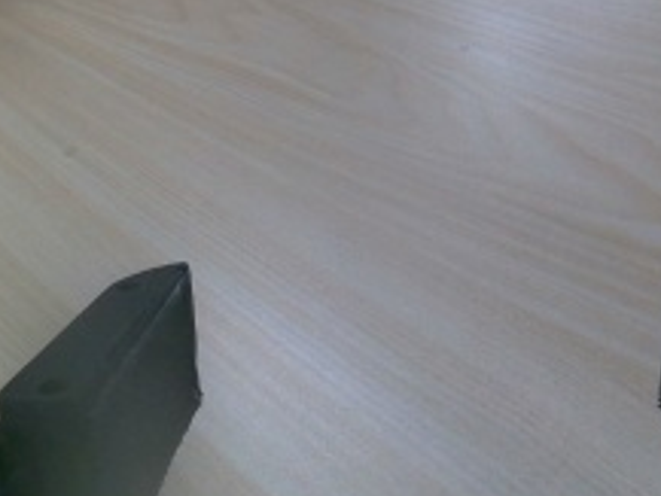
<question>Is the gap between the camera and the surface at (x=635, y=403) smaller than 110 mm?</question>
<answer>nope</answer>
<question>Which lies at the greater depth: the surface at (x=306, y=354) or the surface at (x=31, y=257)?</question>
<answer>the surface at (x=31, y=257)</answer>
<question>In this picture, how far from the camera is the surface at (x=494, y=101)?</question>
<answer>roughly 236 mm</answer>
